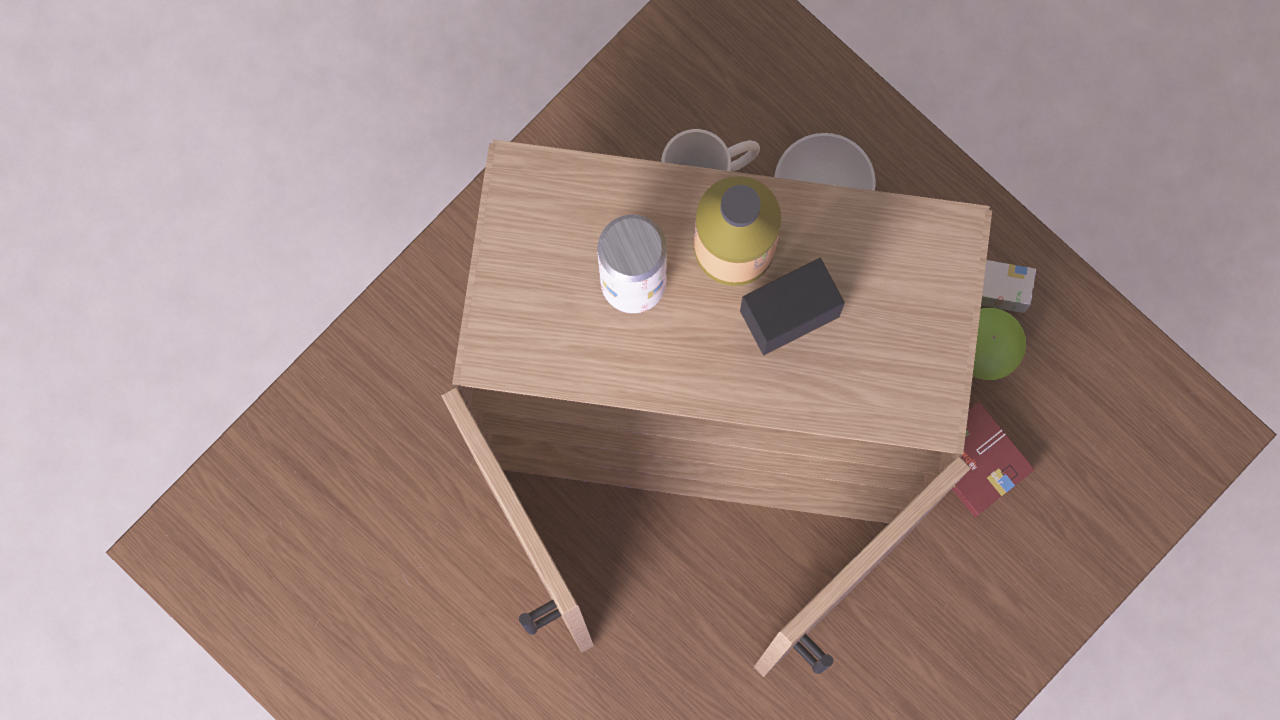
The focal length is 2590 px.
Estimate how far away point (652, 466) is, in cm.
248.7
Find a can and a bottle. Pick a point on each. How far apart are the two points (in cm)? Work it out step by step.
Can: pixel (632, 263), depth ≈ 197.2 cm
Bottle: pixel (736, 230), depth ≈ 198.1 cm
Gap across the image ≈ 8.3 cm
Depth gap = 198.1 - 197.2 = 0.9 cm
Total distance = √(gap across the image² + depth gap²) = √(8.3² + 0.9²) = 8.3 cm
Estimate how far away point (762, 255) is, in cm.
201.7
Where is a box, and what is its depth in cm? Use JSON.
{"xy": [988, 462], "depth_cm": 259.9}
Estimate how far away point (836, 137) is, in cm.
265.1
